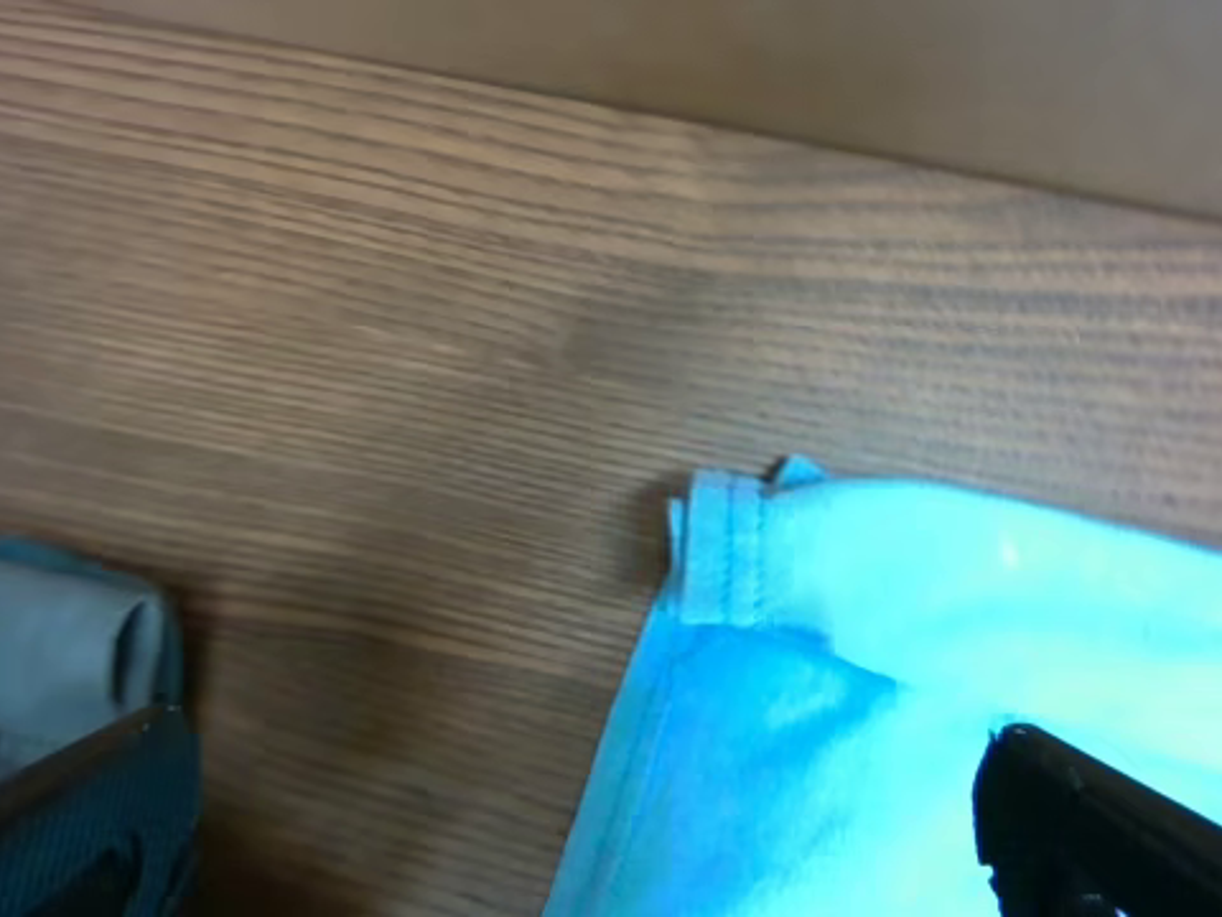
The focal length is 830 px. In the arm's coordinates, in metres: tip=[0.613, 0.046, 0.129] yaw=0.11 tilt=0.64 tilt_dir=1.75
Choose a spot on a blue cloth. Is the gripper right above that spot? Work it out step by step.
Blue cloth: pixel (892, 615)
Where the gripper would land: (614, 672)
Gap right in the image ≈ 0.074 m
Gap up in the image ≈ 0.016 m
Image right, in the arm's axes = (cos(yaw), sin(yaw)) = (cos(0.11), sin(0.11)) = (0.994, 0.110)
Image up, in the arm's axes = (-sin(yaw), cos(yaw)) = (-0.110, 0.994)
Move = gap right × image right + gap up × image up = 0.074 × (0.994, 0.110) + 0.016 × (-0.110, 0.994) = (0.072, 0.024) m
Target = tip + move = (0.613, 0.046) + (0.072, 0.024) = (0.685, 0.070) m
Distance to move = √(0.072² + 0.024²) = 0.076 m
Lined up (within 0.02 m)? 0.076 ≥ 0.02, so no
